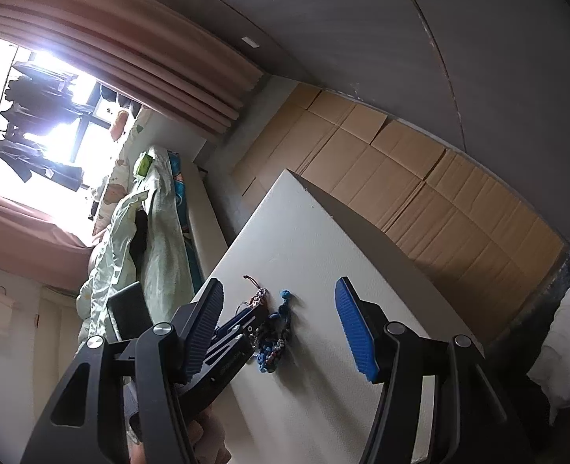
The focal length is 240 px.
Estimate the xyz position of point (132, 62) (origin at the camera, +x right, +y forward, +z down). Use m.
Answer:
(-0.882, 0.941, -0.974)

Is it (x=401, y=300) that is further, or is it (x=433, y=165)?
(x=433, y=165)

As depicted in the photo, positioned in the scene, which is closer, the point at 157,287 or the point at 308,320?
the point at 308,320

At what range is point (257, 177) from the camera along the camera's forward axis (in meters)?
1.206

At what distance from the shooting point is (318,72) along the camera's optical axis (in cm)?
84.8

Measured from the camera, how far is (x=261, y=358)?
0.252m

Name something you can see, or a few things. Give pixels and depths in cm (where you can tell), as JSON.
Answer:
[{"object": "curtain", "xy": [139, 74], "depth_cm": 101.1}, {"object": "window", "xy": [37, 126]}]

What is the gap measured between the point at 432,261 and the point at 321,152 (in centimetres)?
60.7

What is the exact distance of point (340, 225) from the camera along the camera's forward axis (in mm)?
247

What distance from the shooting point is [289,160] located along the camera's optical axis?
1.069 m

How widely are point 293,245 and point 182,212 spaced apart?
865 millimetres

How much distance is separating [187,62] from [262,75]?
0.547 metres

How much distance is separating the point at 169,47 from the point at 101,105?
1414 millimetres

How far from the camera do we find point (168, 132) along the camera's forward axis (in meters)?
1.462

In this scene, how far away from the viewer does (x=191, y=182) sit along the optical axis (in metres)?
1.308

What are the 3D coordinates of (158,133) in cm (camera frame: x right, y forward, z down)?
(-88.4, 143.5, -68.4)

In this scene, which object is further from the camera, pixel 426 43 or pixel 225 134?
pixel 225 134

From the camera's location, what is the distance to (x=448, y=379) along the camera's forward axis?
5.5cm
